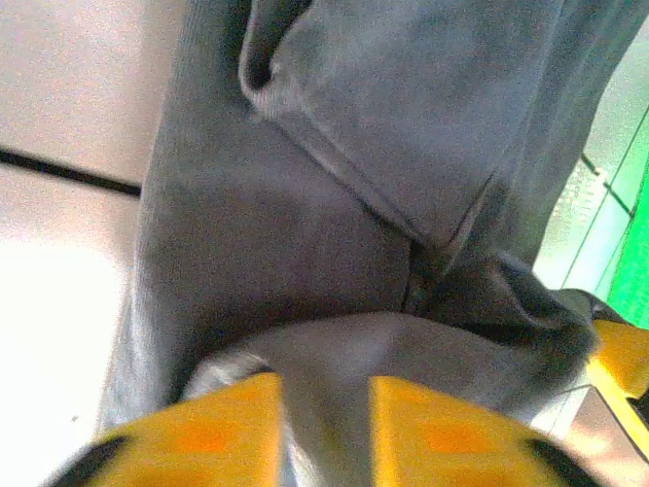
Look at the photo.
The distance between the lens and pixel 272,125 is 0.116 metres.
A string stretched from pixel 352,337 to pixel 519,49 would measure 0.127 metres.
From where the picture was taken, pixel 519,49 is about 0.156 metres away.
Pixel 87,344 has a depth from the camera of 0.111 metres.
Going straight from pixel 490,440 to pixel 87,344 covers 0.103 metres.
The estimated distance from pixel 272,125 to pixel 341,103 is 0.023 metres.
Measured from the camera, pixel 341,103 is 0.122 metres away.
